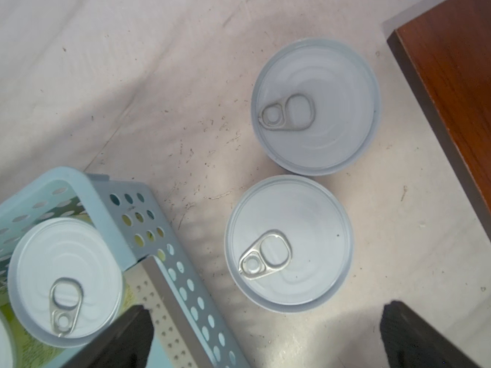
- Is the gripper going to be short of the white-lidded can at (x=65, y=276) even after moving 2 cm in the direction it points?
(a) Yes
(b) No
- a
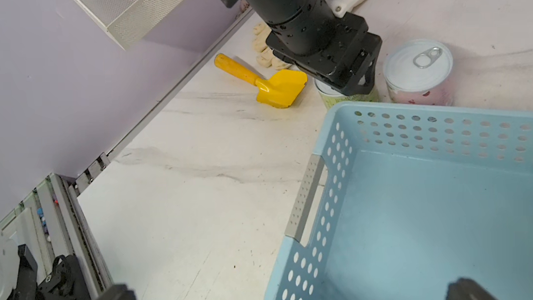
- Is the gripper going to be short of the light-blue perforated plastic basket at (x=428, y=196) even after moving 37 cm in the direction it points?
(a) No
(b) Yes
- a
